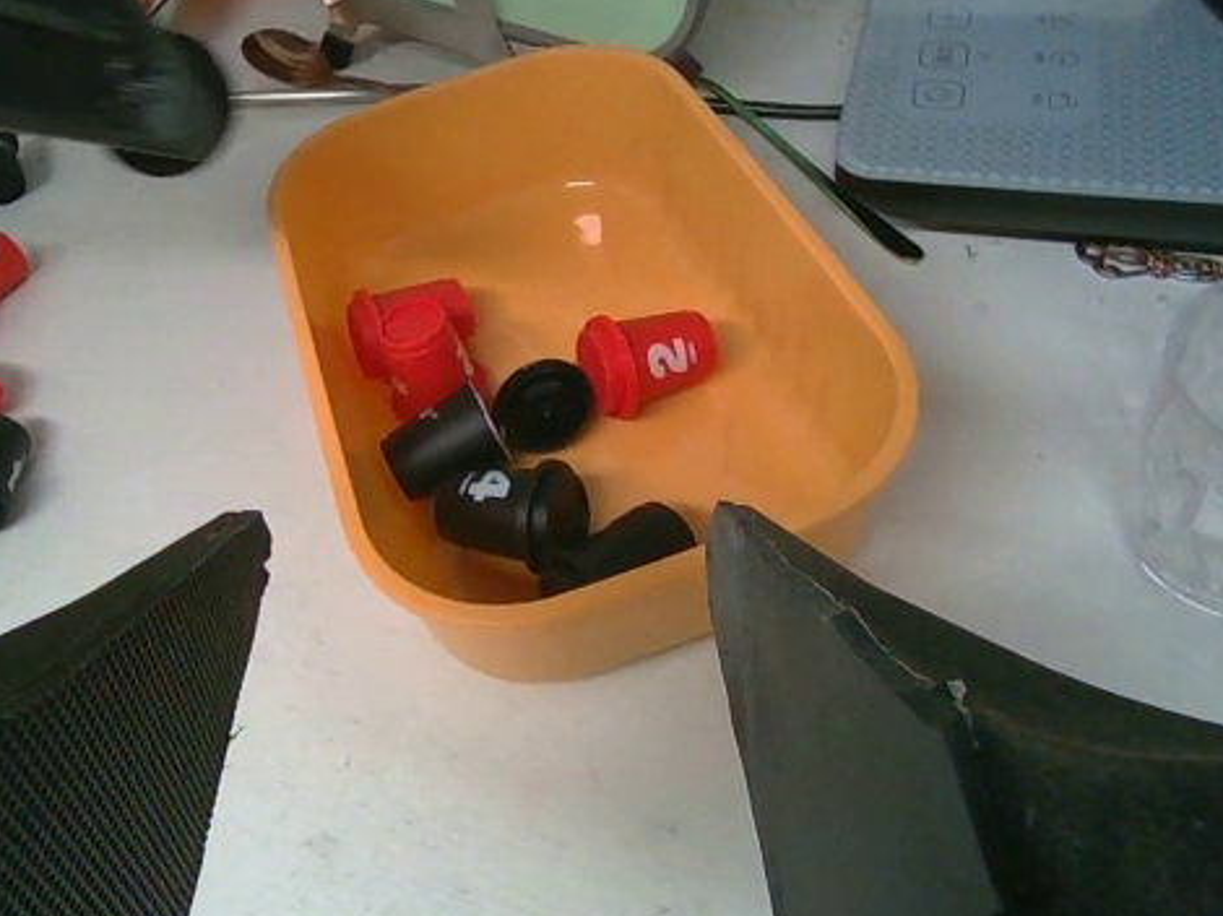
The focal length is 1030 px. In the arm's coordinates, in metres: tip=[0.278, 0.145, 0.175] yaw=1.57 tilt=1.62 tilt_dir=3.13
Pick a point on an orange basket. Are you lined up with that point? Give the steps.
Orange basket: at (568, 180)
Going straight down, the gripper lands at: (597, 898)
Offset right in the image ≈ 0.012 m (as if seen from straight overhead; perspective puts the point's pixel left of the landing spot)
Offset up in the image ≈ 0.285 m
Image right, in the arm's axes = (cos(yaw), sin(yaw)) = (cos(1.57), sin(1.57)) = (0.001, 1.000)
Image up, in the arm's axes = (-sin(yaw), cos(yaw)) = (-1.000, 0.001)
Move = offset right * image right + offset up * image up = 0.012 * (0.001, 1.000) + 0.285 * (-1.000, 0.001) = (-0.285, 0.012) m
New position = tip + move = (0.278, 0.145) + (-0.285, 0.012) = (-0.007, 0.157) m
Length of the move = sqrt((-0.285)^2 + 0.012^2) = 0.285 m
Lined up (within 0.02 m)? 0.285 >= 0.02, so no
